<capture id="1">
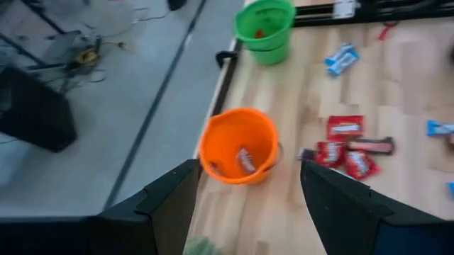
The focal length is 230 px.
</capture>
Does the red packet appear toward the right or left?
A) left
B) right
B
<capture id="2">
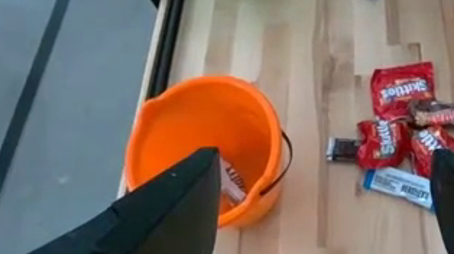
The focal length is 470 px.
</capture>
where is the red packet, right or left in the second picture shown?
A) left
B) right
B
